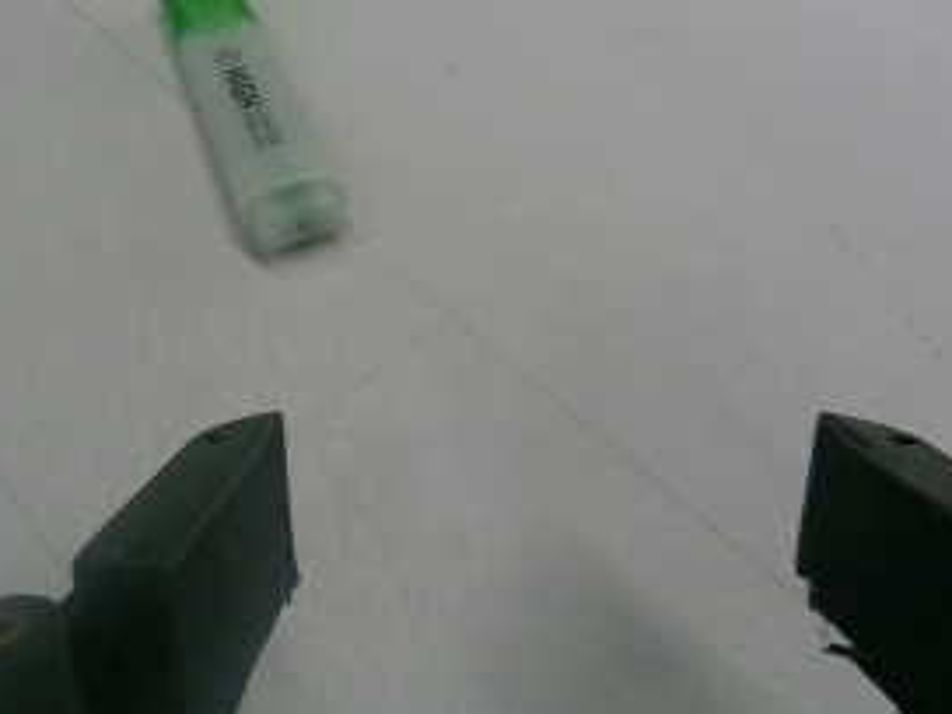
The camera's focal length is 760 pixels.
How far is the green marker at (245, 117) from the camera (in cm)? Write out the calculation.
Real size: about 2.4 cm
Opposite edges: (206, 132), (295, 99)
Size in the image = sqrt((295 - 206)^2 + (132 - 99)^2) = 95 px
Distance = focal length * real size / size in the image = 760 * 2.4 / 95 = 19.2 cm
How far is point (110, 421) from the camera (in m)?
0.158
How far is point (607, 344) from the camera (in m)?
0.171
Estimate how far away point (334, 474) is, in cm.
15.3
